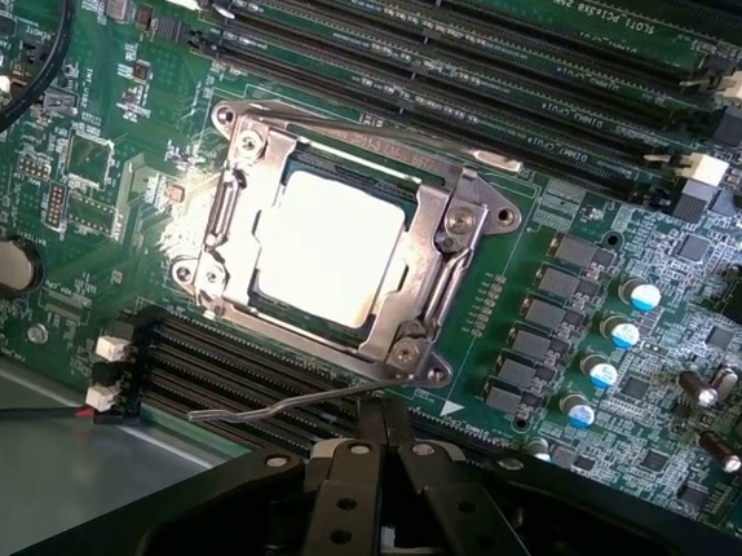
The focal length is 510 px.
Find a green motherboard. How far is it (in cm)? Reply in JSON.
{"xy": [69, 171], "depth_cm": 17.9}
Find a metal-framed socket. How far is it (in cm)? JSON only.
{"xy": [469, 215], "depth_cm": 15.1}
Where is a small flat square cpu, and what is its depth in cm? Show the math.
Position in the image: (321, 247)
Edges: (260, 221), (384, 272)
Apparent span = √((384 - 260)² + (272 - 221)²) = 134 px
Physical span ≈ 4.3 cm
Distance from the camera = focal length · physical span / apparent span = 510 · 4.3 / 134 = 16.4 cm
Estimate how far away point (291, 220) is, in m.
0.160
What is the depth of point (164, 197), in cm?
17.5
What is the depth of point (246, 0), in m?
0.151
